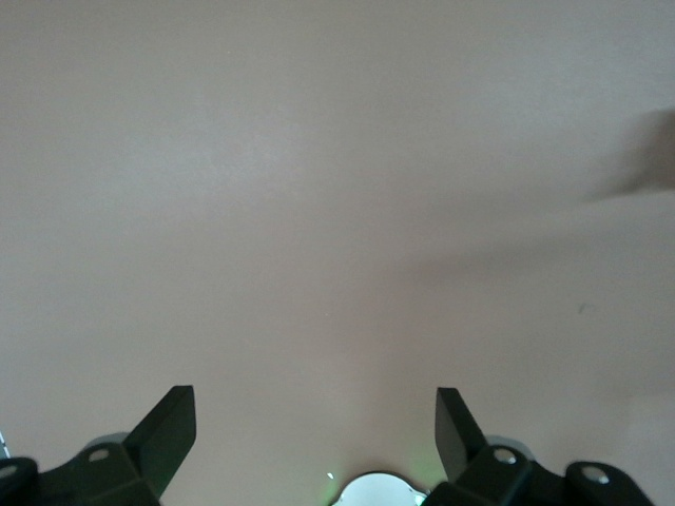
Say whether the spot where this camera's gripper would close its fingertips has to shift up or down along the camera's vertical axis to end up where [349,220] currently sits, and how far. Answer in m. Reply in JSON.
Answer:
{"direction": "up", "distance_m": 0.120}

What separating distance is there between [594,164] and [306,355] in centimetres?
54.2

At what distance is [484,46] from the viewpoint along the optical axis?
0.584m

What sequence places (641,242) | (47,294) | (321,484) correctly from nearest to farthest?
(641,242), (47,294), (321,484)

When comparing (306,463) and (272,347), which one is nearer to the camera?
(272,347)

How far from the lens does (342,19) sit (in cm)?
58.2

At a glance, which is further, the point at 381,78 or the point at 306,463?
the point at 306,463

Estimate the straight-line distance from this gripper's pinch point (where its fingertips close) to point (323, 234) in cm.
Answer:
49.2

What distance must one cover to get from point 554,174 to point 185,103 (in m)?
0.568

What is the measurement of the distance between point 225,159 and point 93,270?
290 mm

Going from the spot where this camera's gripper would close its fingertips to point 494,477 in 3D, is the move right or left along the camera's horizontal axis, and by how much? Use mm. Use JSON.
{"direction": "right", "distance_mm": 47}

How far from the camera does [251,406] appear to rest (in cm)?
71.1

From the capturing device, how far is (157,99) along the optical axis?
24.04 inches

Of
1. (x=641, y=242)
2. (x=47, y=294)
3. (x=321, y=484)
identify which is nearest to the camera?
(x=641, y=242)

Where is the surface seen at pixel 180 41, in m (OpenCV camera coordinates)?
(-0.234, -0.316, 0.593)

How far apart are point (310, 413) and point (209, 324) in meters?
0.234

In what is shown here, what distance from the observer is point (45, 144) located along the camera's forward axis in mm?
628

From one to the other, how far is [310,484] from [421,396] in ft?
0.866

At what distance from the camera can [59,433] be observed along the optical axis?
732mm

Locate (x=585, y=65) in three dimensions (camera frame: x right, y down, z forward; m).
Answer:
(0.355, -0.278, 0.586)

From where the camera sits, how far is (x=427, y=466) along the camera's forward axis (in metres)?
0.726

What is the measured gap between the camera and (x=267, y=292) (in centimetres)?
66.7

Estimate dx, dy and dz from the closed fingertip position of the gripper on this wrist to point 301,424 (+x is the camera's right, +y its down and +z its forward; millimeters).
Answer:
(-59, 231, 551)

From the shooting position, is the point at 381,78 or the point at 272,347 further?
the point at 272,347

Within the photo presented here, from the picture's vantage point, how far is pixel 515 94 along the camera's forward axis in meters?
0.596

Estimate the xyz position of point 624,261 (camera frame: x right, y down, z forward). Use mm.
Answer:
(450, 7, 642)

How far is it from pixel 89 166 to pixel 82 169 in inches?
0.47
